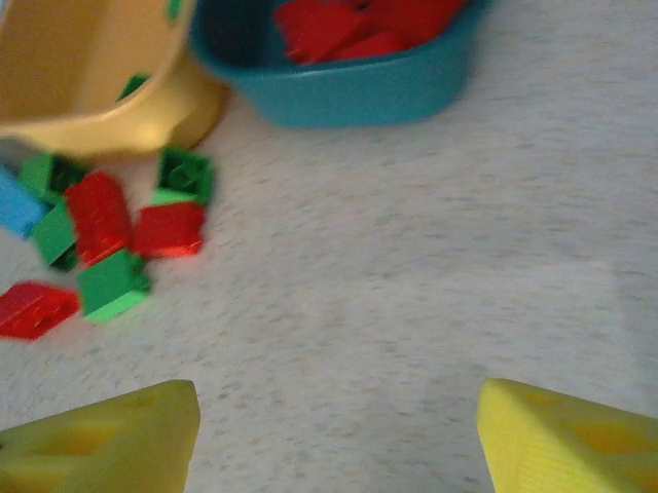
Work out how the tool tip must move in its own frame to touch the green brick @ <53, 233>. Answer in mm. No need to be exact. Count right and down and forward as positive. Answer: [-191, 38, 181]
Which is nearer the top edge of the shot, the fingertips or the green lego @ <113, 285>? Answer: the green lego @ <113, 285>
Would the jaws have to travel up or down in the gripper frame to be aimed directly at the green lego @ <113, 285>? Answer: down
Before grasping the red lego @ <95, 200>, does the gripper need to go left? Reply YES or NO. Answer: YES
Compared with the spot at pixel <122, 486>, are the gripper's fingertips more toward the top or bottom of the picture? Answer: top
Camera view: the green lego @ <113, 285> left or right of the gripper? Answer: left
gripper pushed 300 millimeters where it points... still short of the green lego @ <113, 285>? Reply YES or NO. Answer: NO
